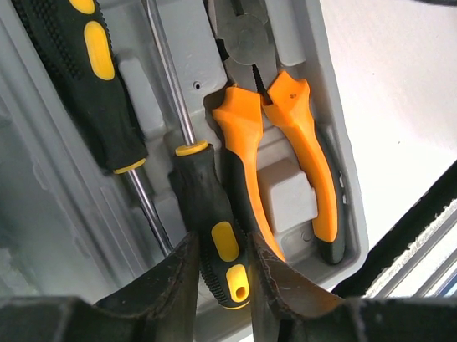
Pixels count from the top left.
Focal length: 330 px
Operator: Would pushing the screwdriver at [66, 28] to the left, as seen from the camera, move it toward the pliers at [238, 20]?
Robot: no
Operator: Which side of the screwdriver at [66, 28] is the midpoint between the screwdriver at [66, 28] and the pliers at [238, 20], right or left?
Robot: right
